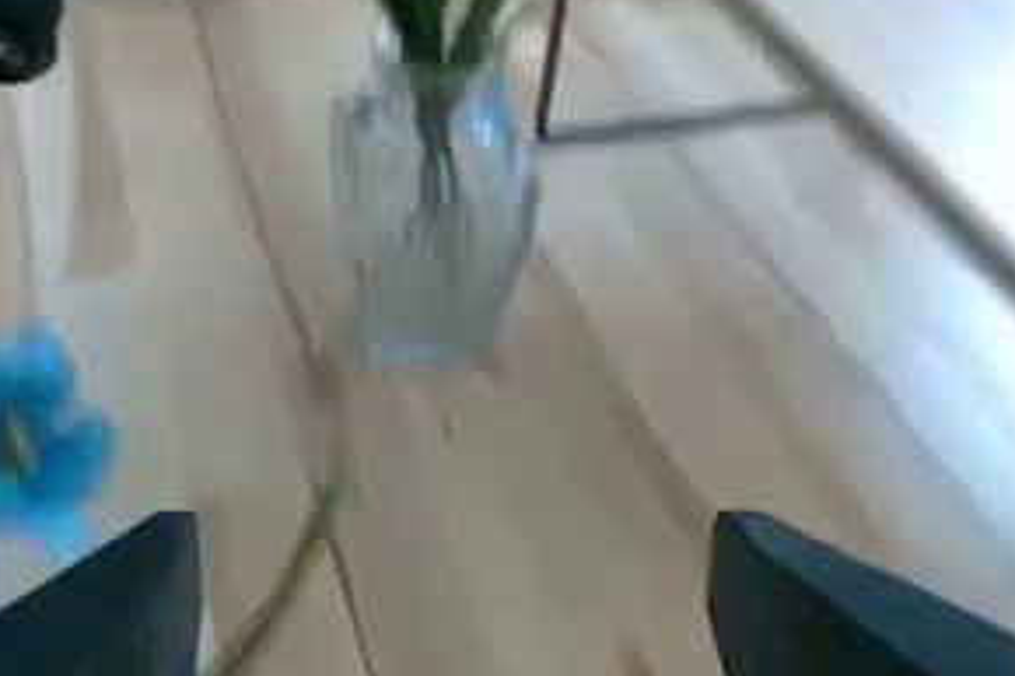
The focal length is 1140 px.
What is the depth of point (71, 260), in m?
0.485
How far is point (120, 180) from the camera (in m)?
0.528
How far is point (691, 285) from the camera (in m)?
0.491
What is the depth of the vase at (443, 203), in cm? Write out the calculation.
Physical span ≈ 6.9 cm
Endpoints: (337, 203), (533, 203)
Span in the image = 533 − 337 = 196 px
Depth = focal length × physical span / span in the image = 1140 × 6.9 / 196 = 40.1 cm
